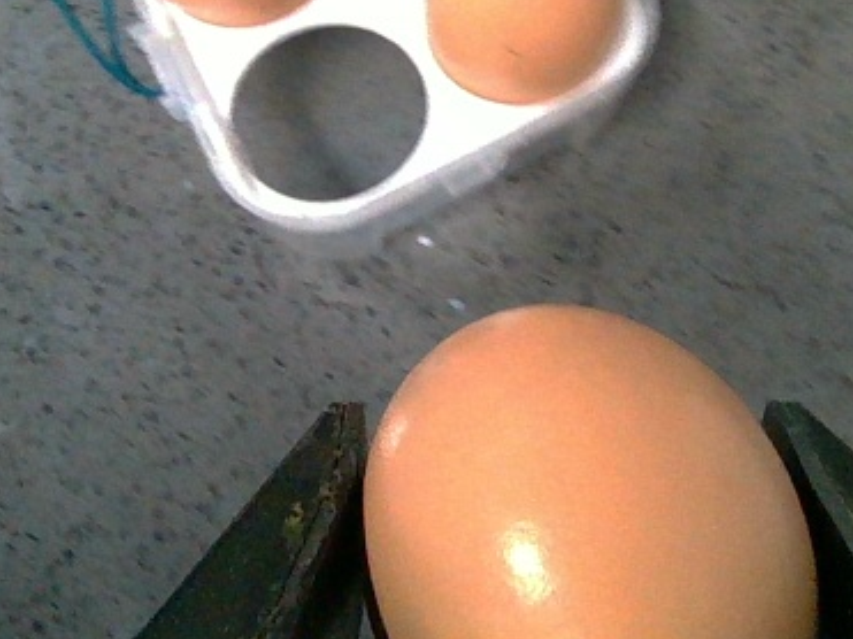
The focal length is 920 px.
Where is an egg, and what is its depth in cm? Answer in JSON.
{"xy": [592, 550], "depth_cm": 7.2}
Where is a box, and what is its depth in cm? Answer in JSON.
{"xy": [493, 141], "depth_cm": 18.8}
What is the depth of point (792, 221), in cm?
21.7
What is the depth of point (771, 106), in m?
0.226
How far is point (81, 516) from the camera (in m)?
0.197
